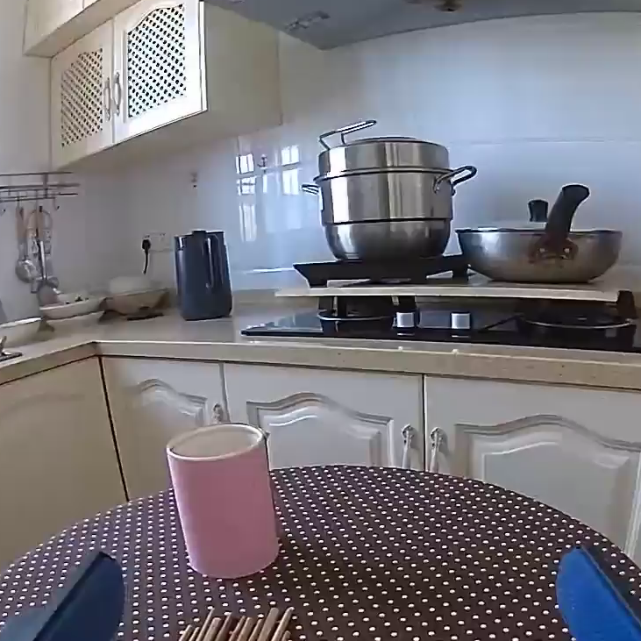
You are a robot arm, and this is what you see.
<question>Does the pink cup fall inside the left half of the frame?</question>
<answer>yes</answer>
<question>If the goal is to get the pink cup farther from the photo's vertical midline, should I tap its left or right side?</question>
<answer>right</answer>
